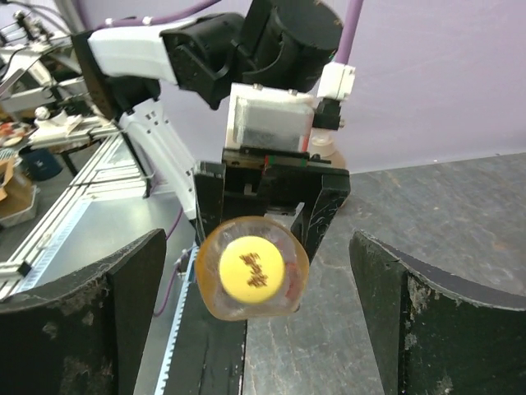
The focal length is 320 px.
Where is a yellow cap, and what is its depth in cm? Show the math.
Pixel: (251, 262)
Opposite edges: (251, 236), (251, 304)
Span in pixels = 304 − 236 = 68 px
Physical span ≈ 2.9 cm
Depth = focal length × physical span ÷ span in pixels = 320 × 2.9 ÷ 68 = 13.6 cm
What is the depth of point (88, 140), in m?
1.253
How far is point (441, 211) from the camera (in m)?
0.636
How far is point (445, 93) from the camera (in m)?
0.721
